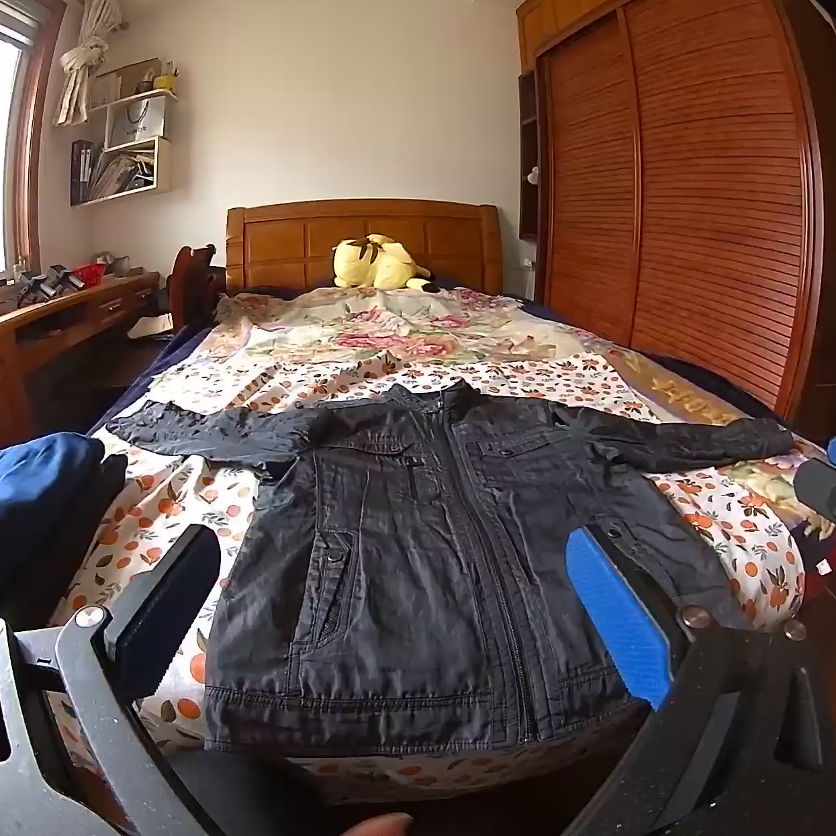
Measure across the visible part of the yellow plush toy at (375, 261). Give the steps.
Actual span ~ 37.6 cm
Edges: (333, 261), (415, 261)
Apparent span = 415 - 333 = 82 px
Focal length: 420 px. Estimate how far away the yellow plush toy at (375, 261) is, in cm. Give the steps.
Depth = focal length * actual span / apparent span = 420 * 37.6 / 82 = 192.6 cm
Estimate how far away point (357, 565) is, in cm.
37.8
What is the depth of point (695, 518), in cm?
42.0
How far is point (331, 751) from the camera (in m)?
0.225
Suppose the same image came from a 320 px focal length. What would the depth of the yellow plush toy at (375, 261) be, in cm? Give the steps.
Depth = focal length * actual span / apparent span = 320 * 37.6 / 82 = 146.7 cm
